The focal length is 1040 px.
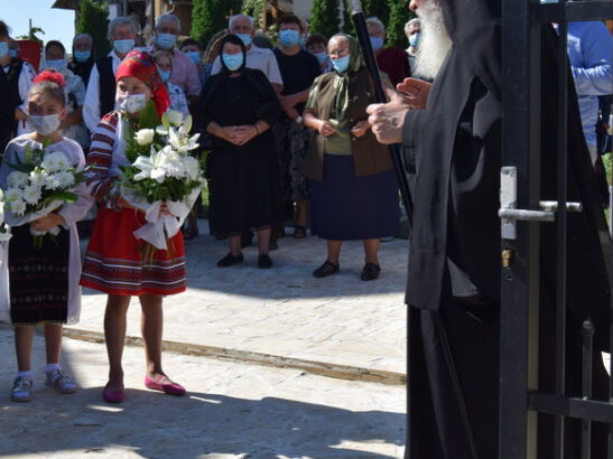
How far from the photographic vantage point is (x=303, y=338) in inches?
297

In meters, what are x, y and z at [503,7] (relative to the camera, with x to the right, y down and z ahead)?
(0.55, -0.63, 2.96)

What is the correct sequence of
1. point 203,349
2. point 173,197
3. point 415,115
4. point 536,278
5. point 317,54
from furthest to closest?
point 317,54, point 203,349, point 173,197, point 415,115, point 536,278

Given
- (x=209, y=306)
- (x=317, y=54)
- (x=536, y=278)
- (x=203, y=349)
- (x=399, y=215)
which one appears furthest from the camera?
(x=317, y=54)

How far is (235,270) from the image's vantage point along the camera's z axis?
1012 centimetres

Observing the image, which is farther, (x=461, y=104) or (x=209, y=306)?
(x=209, y=306)

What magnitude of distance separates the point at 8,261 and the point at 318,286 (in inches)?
143

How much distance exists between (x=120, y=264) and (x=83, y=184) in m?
0.53

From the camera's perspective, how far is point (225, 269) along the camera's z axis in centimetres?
1020

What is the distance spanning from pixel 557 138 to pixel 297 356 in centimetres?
412

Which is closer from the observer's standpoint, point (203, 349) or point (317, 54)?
point (203, 349)

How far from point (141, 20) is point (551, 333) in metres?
40.6

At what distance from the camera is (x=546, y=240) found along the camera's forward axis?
342 cm

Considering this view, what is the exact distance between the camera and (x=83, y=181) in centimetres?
602

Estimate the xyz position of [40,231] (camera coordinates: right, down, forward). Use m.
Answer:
(-1.59, 0.01, 6.14)

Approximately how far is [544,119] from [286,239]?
8486 millimetres

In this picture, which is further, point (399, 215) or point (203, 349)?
point (399, 215)

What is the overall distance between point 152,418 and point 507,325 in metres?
3.24

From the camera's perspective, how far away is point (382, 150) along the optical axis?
31.3 feet

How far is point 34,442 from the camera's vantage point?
214 inches

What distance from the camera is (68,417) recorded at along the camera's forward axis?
589 cm

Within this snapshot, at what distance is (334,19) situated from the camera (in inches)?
912

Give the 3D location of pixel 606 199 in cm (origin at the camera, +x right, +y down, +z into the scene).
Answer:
(294, -30, 1047)
